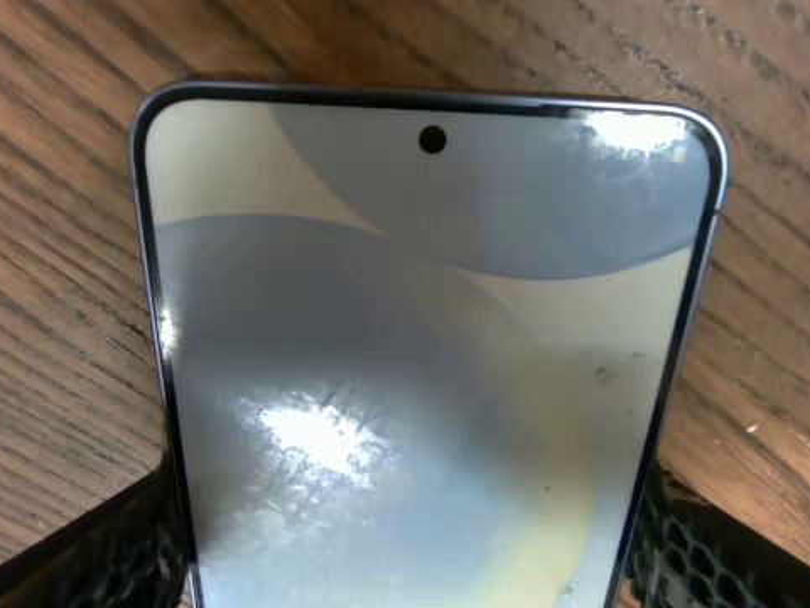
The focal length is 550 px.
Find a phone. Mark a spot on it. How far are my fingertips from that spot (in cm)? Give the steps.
Where the fingertips would meet: pixel (412, 498), depth ~ 9.5 cm
Phone: pixel (417, 304), depth ~ 7.7 cm
Ahead = object depth - fingertip depth = 7.7 - 9.5 = -1.8 cm
Right of the fingertips ~ 0.1 cm
Down from the fingertips ~ -3.4 cm
Total distance = sqrt(ahead**2 + right**2 + down**2) = sqrt((-1.8)**2 + 0.1**2 + (-3.4)**2) = 3.8 cm
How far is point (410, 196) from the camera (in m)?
0.072
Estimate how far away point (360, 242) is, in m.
0.073
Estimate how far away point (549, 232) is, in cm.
7.3
